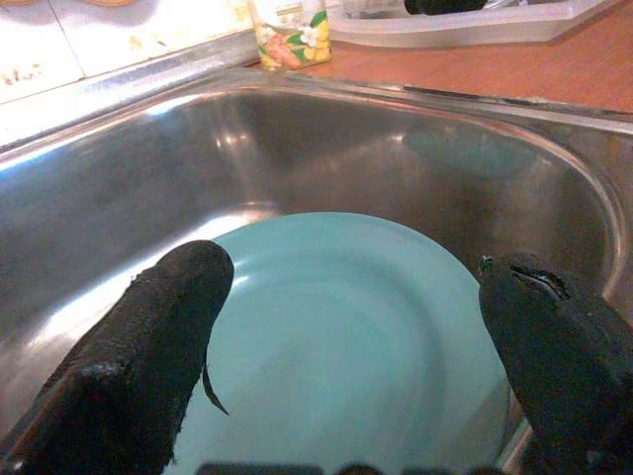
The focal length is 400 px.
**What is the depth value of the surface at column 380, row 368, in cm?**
I'd estimate 19.7 centimetres.

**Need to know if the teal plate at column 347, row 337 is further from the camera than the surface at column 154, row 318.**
Yes.

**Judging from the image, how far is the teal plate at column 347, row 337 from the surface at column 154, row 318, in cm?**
Around 16.5 centimetres, point to point.

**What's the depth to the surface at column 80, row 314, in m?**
That's 0.344 metres.

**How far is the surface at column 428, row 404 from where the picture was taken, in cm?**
The depth is 16.8 centimetres.

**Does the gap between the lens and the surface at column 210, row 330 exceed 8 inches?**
No.

